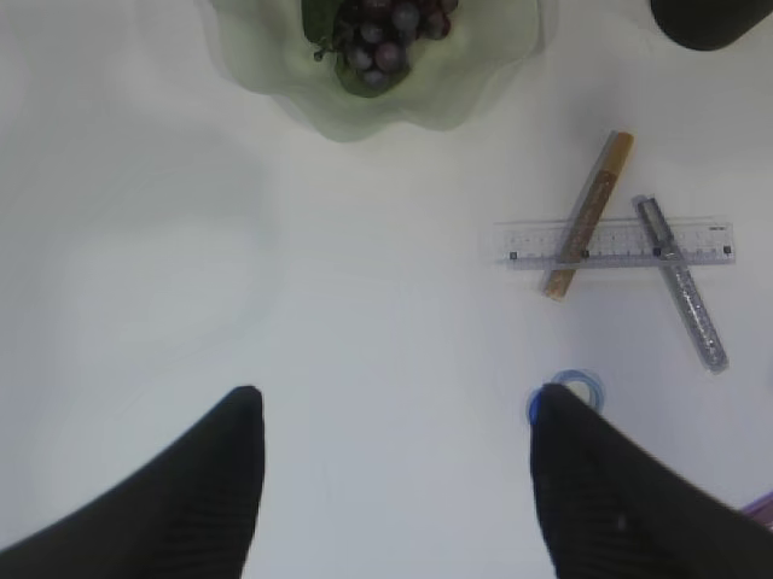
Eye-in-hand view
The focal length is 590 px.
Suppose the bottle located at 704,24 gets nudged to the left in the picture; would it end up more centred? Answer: yes
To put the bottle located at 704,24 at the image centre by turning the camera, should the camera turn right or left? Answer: right
